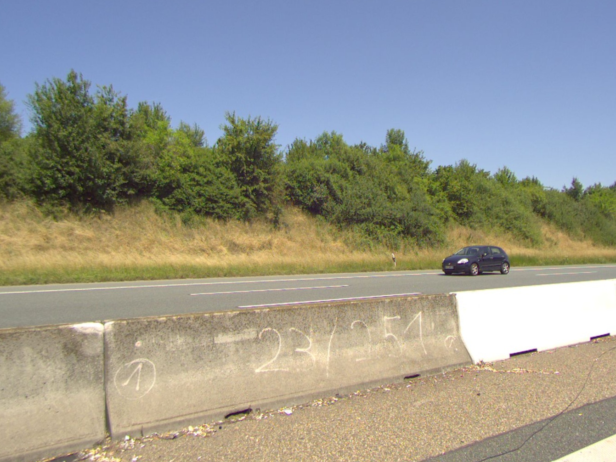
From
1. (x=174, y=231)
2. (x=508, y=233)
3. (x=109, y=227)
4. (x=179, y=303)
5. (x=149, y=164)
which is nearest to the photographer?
(x=179, y=303)

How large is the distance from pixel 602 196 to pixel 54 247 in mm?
64463

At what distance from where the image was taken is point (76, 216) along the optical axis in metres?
24.1

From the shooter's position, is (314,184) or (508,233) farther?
(508,233)

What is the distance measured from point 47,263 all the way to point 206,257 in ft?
23.3

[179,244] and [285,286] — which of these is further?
[179,244]

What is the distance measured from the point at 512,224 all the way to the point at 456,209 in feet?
19.6

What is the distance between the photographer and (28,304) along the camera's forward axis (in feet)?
34.1

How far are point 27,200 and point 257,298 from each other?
18.2 m

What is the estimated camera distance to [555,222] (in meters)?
50.6

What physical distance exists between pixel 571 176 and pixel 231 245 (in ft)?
160

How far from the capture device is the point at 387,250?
3156 centimetres

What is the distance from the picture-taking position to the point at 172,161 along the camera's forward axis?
28.1m

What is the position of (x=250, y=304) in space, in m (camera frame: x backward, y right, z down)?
(-10.17, -1.31, 1.60)

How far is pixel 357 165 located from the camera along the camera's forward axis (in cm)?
3654

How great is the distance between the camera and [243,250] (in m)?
26.7

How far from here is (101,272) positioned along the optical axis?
18566 millimetres

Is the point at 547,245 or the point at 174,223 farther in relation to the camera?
the point at 547,245

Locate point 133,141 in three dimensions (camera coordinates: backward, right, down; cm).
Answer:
(-2673, -1048, -519)

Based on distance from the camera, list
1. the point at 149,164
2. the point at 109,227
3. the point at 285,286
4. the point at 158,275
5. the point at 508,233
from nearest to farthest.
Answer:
the point at 285,286, the point at 158,275, the point at 109,227, the point at 149,164, the point at 508,233

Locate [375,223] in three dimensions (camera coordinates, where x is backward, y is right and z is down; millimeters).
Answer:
(-33385, 4916, -489)

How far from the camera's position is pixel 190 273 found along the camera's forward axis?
20734 millimetres

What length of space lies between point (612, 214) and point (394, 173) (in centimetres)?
3572
